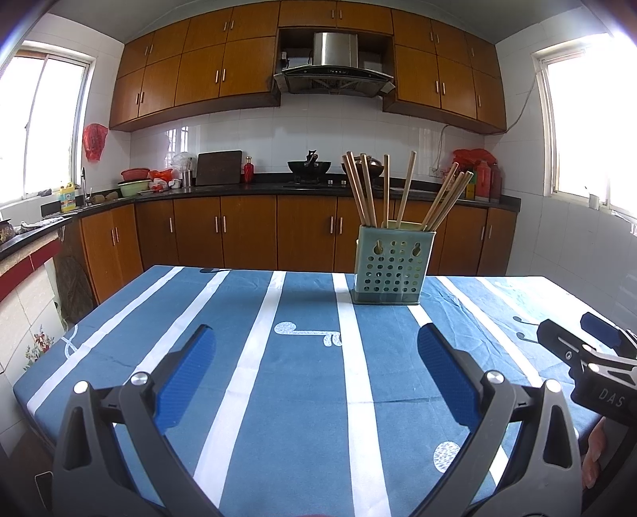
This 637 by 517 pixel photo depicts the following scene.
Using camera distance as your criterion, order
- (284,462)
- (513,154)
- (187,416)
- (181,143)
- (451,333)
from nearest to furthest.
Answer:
1. (284,462)
2. (187,416)
3. (451,333)
4. (513,154)
5. (181,143)

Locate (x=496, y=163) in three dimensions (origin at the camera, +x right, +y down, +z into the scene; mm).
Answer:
(1654, -890, 1690)

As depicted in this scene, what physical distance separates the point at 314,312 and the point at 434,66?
6.895ft

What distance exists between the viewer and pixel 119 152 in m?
1.667

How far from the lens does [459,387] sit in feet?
0.224

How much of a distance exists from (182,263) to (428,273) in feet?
5.979

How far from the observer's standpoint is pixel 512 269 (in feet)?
5.261

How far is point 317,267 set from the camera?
1.651 meters

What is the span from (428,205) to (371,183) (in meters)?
0.473

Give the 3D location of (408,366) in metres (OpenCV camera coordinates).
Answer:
(0.117, 0.137, 0.278)

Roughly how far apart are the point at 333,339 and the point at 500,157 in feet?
7.825

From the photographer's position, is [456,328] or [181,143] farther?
[181,143]

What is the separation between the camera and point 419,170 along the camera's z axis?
1.966 metres

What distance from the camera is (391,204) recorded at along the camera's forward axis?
151.6 cm

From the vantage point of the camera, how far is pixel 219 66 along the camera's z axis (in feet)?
4.331

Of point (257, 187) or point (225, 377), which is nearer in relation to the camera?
point (225, 377)

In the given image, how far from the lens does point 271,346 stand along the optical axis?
1.025 feet

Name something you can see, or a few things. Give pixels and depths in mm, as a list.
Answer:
- kitchen counter (239, 189): 1499 mm
- green perforated utensil holder (391, 267): 409 mm
